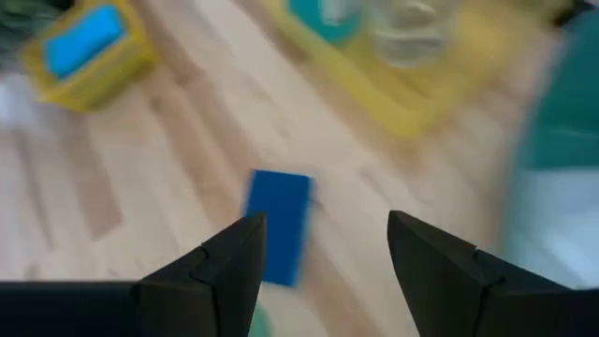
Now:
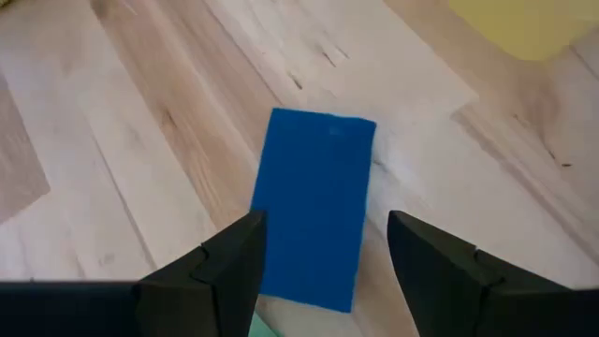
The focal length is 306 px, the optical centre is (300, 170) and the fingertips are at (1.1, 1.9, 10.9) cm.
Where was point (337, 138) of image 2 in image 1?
[289, 187]
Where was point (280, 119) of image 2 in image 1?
[259, 177]
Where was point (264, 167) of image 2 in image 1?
[249, 205]
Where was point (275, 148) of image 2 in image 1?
[256, 194]
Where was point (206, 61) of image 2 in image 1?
[217, 140]
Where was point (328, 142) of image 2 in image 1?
[285, 190]
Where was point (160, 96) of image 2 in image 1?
[191, 165]
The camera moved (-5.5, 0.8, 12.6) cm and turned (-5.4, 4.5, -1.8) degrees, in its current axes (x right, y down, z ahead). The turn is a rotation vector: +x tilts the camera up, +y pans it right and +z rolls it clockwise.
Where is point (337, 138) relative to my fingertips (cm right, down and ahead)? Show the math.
In image 1: (289, 187)
Lens distortion: small
With the camera's turn undone = (289, 187) rotated by (5.4, -4.5, 1.8) degrees = (265, 157)
Disparity in x = 265 - 337 = -72 px
Pixels from centre = 265 - 300 = -35 px
Depth = (focal length * move right - pixels from centre * move ahead) / disparity = (306 * (-5.5) - (-35) * 12.6) / (-72) = (-1683 - (-441)) / (-72) = -1242 / (-72) = 17.2 cm
Right of the camera = (x - centre x) * depth / focal length = (337 - 300) * 17.2 / 306 = 2.1 cm
Down from the camera = (y - centre y) * depth / focal length = (138 - 170) * 17.2 / 306 = -1.8 cm
Offset = (right, down, depth) - fingertips = (2.1, -1.8, 17.2) - (1.1, 1.9, 10.9) = (1.0, -3.7, 6.3) cm
Between the fingers? no
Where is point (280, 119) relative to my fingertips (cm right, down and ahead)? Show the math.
In image 1: (259, 177)
Lens distortion: small
With the camera's turn undone = (259, 177) rotated by (5.4, -4.5, 1.8) degrees = (234, 146)
Disparity in x = 234 - 280 = -46 px
Pixels from centre = 234 - 300 = -66 px
Depth = (focal length * move right - pixels from centre * move ahead) / disparity = (306 * (-5.5) - (-66) * 12.6) / (-46) = (-1683 - (-831.6)) / (-46) = -851.4 / (-46) = 18.5 cm
Right of the camera = (x - centre x) * depth / focal length = (280 - 300) * 18.5 / 306 = -1.2 cm
Down from the camera = (y - centre y) * depth / focal length = (119 - 170) * 18.5 / 306 = -3.1 cm
Offset = (right, down, depth) - fingertips = (-1.2, -3.1, 18.5) - (1.1, 1.9, 10.9) = (-2.3, -5.0, 7.6) cm
Between the fingers? no
